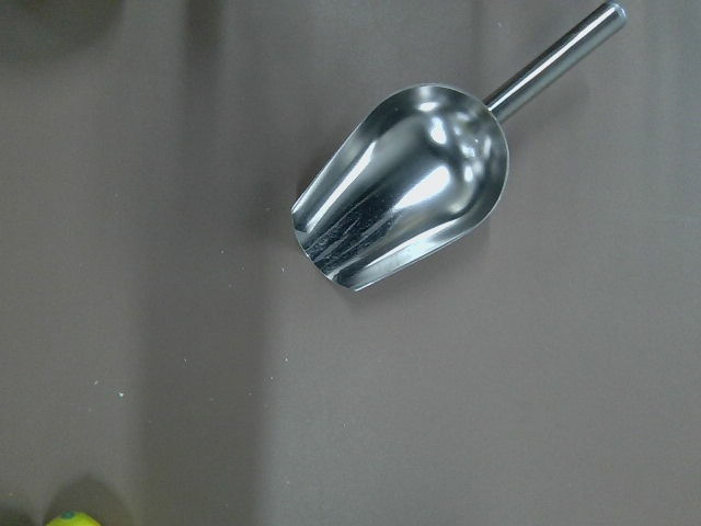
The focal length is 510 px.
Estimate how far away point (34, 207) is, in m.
0.350
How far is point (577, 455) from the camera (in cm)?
35.1
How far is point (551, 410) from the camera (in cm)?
35.0
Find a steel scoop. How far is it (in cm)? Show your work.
Location: (405, 186)
Endpoints: (418, 86), (507, 176)
Size in the image = √((507 - 418)² + (176 - 86)²) = 127 px
True size ≈ 7.9 cm
Distance from the camera = focal length · true size / size in the image = 510 · 7.9 / 127 = 31.7 cm
